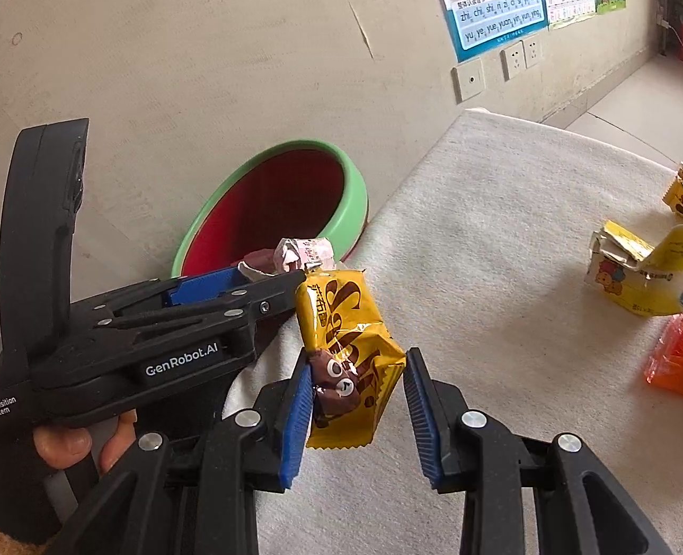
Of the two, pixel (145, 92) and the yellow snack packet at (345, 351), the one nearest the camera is the yellow snack packet at (345, 351).
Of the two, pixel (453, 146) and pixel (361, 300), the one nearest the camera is pixel (361, 300).
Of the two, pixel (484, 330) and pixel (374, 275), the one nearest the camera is pixel (484, 330).
